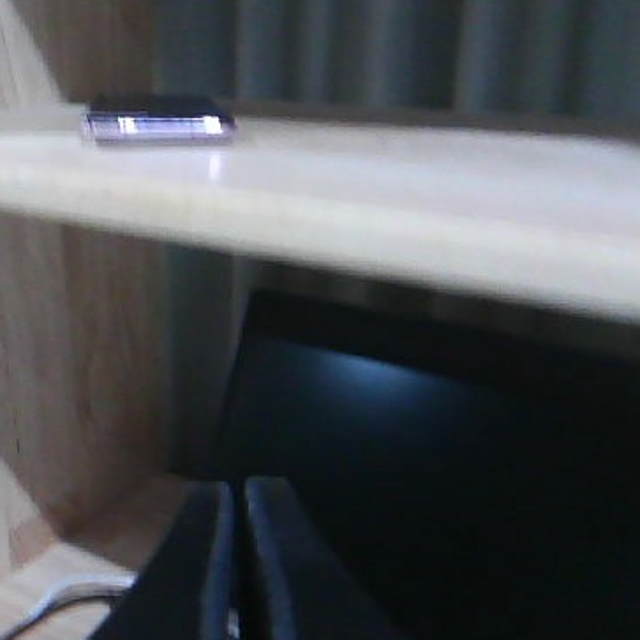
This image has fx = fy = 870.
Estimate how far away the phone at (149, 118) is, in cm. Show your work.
Actual size ≈ 7.0 cm
Edge pixels: (85, 118), (231, 118)
Apparent size = 231 − 85 = 146 px
Distance = focal length × actual size / apparent size = 870 × 7.0 / 146 = 41.7 cm
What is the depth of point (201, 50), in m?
0.672
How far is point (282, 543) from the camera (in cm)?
9.5
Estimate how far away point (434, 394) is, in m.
0.545
